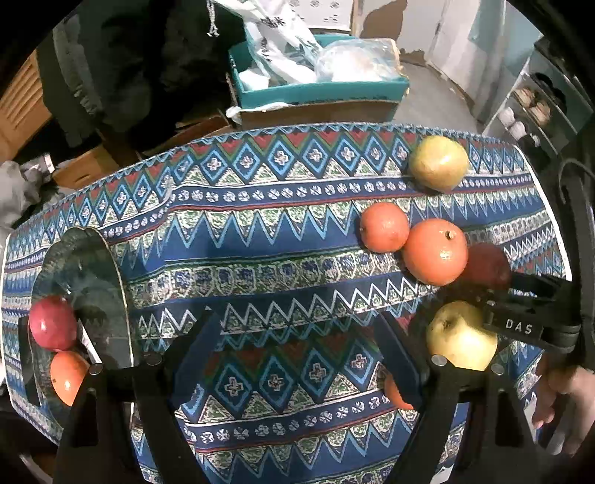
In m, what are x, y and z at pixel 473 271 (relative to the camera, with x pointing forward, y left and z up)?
(0.159, -0.160, -0.019)

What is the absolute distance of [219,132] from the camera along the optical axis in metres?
0.530

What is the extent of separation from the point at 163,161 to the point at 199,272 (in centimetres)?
15.3

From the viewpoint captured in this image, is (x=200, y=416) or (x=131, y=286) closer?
(x=200, y=416)

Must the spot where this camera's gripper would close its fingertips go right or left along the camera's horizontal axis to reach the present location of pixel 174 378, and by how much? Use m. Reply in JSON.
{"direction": "left", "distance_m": 0.042}

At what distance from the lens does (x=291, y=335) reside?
173 mm

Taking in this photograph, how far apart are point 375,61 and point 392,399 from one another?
55.2 cm

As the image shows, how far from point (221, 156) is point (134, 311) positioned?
18.1 centimetres

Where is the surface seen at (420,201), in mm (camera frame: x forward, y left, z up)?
(229, -142, 57)

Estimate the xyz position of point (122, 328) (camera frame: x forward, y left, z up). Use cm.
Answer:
(17.3, 17.7, -7.9)

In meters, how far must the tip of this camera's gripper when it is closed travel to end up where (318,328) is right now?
0.060

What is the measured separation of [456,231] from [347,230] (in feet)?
0.344

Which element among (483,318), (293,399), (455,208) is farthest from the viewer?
(455,208)

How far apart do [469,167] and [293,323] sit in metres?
0.316

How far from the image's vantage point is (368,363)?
17.1cm

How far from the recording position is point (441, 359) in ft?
0.230

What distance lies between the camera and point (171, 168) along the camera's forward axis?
0.692ft

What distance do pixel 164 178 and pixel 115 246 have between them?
98mm

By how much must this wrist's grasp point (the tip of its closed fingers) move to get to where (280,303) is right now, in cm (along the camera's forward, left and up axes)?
(5.0, 1.3, -0.8)

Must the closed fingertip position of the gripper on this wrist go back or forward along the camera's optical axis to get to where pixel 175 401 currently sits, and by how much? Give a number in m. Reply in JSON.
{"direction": "back", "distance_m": 0.074}

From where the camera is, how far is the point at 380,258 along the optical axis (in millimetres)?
206

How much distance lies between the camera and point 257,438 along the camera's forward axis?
13.2 centimetres

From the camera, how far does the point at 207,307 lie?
0.537 feet

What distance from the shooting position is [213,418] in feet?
0.430

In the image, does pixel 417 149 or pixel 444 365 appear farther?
pixel 417 149

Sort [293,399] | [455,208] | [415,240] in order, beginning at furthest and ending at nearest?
[455,208]
[415,240]
[293,399]

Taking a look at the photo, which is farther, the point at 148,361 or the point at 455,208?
the point at 455,208
